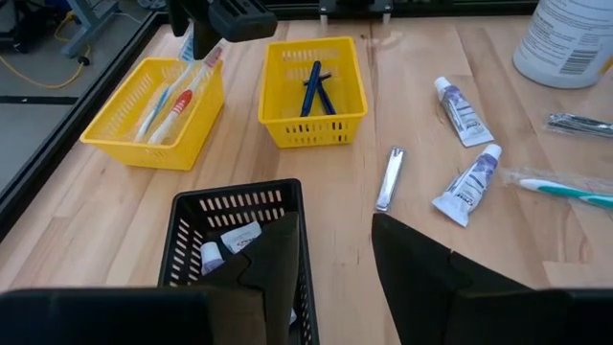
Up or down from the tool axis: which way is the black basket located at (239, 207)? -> You'd move down.
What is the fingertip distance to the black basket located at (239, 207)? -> 7.6 inches, roughly.
